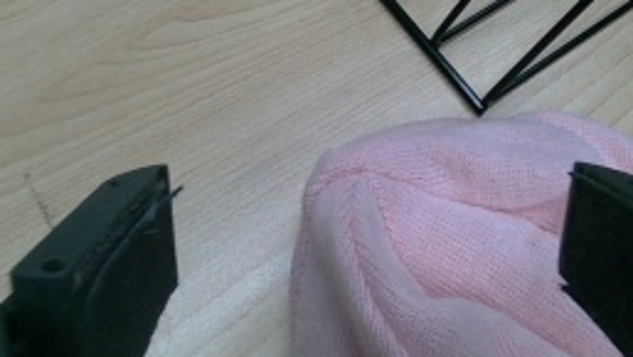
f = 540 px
- Checking: how far is the surface at x=572, y=131 from my camera right now?
a. 0.983 m b. 0.189 m c. 0.568 m d. 0.328 m
- b
- Checking: how far is the surface at x=129, y=11 from my camera right now?
a. 0.330 m b. 0.148 m c. 0.221 m d. 0.493 m
- c
- Checking: how far is the surface at x=439, y=323 from my camera right now?
a. 0.031 m b. 0.064 m c. 0.015 m d. 0.130 m
- d
- Checking: how far is the surface at x=316, y=65 from my camera right now?
a. 0.217 m b. 0.324 m
- a
- Checking: how far is the surface at x=383, y=311 from my camera right now?
a. 0.216 m b. 0.133 m c. 0.082 m d. 0.051 m
- b
- Checking: how far is the surface at x=587, y=124 from my camera right now?
a. 0.770 m b. 0.095 m c. 0.190 m d. 0.383 m
- c
- Tell me the distance from the viewpoint to the surface at x=171, y=114.
a. 0.208 m b. 1.031 m c. 0.355 m d. 0.605 m
- a
- what's the real distance the surface at x=587, y=124 to the surface at x=572, y=131
- 0.007 m
